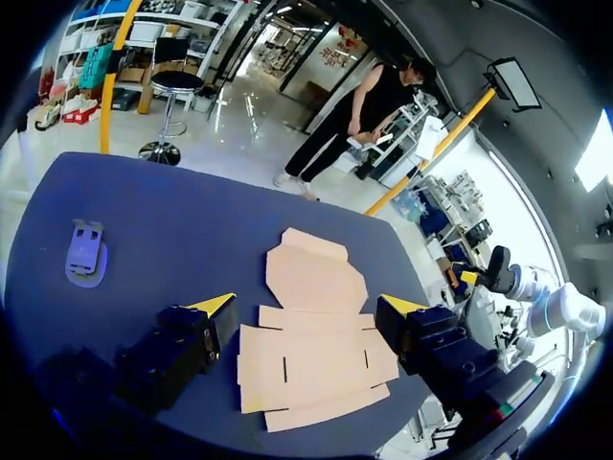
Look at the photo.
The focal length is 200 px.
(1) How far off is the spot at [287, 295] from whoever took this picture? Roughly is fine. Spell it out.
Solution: Thirty-four centimetres.
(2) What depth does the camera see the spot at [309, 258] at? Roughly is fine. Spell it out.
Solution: Forty-three centimetres.
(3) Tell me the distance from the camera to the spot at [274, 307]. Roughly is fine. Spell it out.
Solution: Thirty-two centimetres.
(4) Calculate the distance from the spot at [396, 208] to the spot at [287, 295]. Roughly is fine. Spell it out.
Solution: Three hundred seventy-three centimetres.
